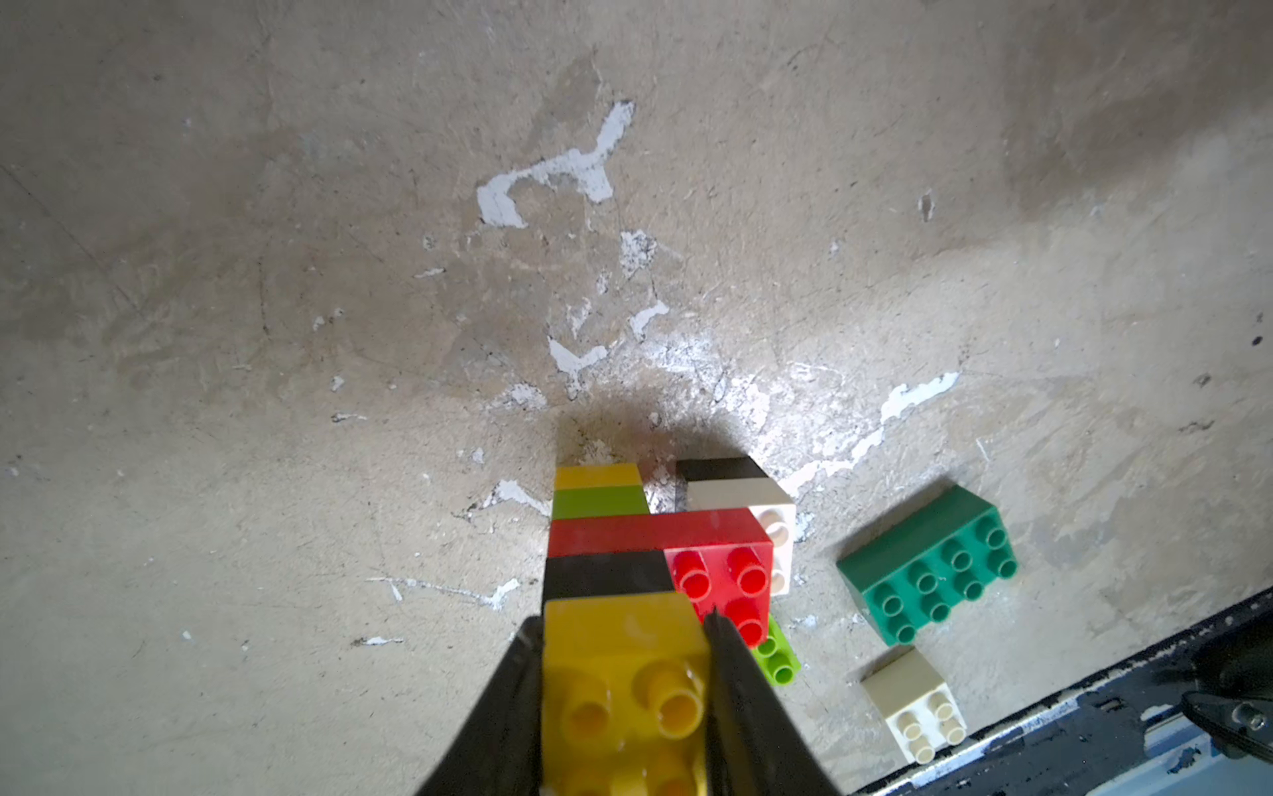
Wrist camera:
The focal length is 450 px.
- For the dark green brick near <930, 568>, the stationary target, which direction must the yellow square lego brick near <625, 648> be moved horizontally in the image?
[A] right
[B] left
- [A] right
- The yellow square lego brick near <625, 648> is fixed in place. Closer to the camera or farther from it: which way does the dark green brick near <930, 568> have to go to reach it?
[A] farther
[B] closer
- [B] closer
